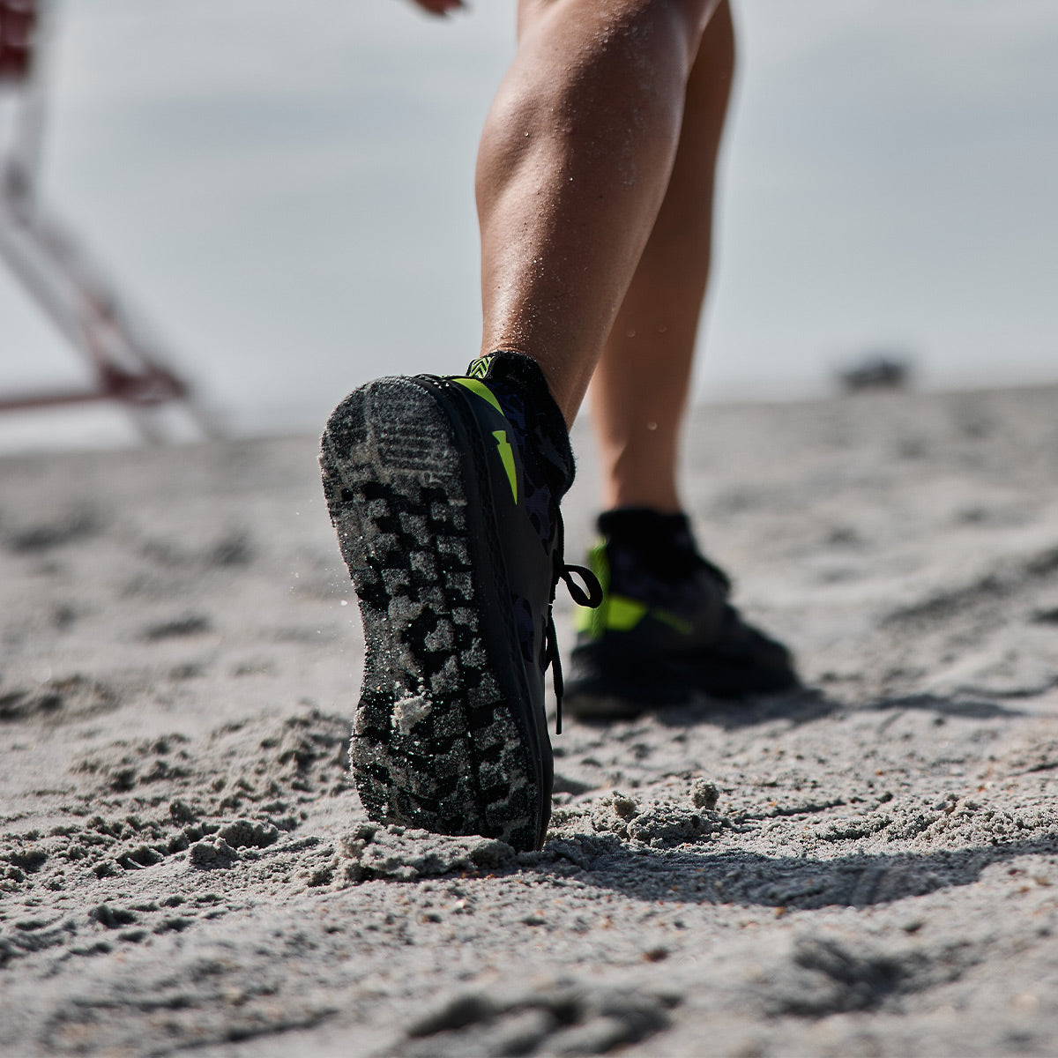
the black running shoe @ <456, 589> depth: 96 cm
